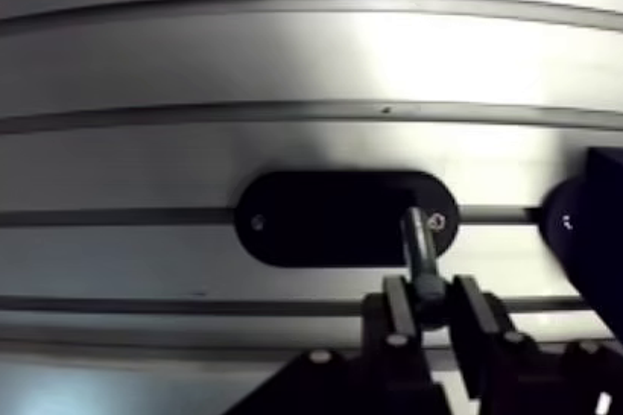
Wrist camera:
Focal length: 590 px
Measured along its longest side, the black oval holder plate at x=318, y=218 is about 10.4 cm.
